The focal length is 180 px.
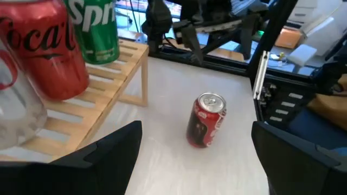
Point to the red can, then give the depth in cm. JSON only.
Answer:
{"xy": [206, 120], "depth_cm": 32.2}

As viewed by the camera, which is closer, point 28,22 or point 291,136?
point 291,136

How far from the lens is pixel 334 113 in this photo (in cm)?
92.2

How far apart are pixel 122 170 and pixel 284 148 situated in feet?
0.24

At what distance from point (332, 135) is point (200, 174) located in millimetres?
929

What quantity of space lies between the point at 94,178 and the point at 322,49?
134.17 inches

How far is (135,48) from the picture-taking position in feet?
1.15

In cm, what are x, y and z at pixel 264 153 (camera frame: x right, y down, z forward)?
(4.6, 2.8, 9.0)

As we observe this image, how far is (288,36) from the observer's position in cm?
274.3

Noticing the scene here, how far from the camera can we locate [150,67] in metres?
0.60

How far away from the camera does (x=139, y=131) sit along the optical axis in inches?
4.03

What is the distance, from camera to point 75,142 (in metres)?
0.19

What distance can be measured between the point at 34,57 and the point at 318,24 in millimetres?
3363

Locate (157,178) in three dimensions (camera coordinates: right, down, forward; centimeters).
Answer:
(-3.3, 15.4, 33.6)

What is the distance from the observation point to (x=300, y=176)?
0.07 metres

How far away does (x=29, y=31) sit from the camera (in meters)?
0.16

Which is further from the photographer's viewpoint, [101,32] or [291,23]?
[291,23]

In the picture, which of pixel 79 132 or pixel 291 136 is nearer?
pixel 291 136
